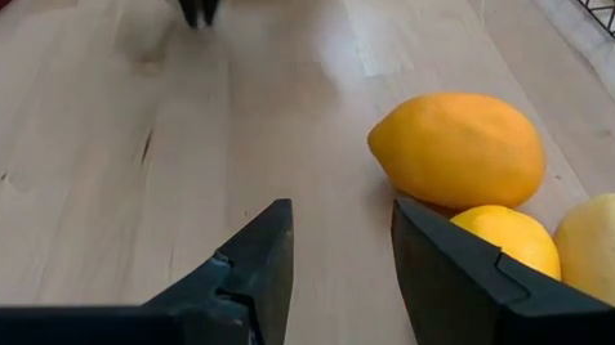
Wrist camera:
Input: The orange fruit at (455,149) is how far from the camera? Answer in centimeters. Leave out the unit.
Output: 18.3
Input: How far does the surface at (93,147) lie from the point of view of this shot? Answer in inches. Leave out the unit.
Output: 10.2
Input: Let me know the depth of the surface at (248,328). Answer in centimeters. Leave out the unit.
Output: 5.8
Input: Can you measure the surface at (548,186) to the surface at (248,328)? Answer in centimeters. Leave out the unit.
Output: 21.1
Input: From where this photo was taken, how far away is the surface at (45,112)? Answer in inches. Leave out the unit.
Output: 11.1
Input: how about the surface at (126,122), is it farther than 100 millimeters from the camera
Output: yes
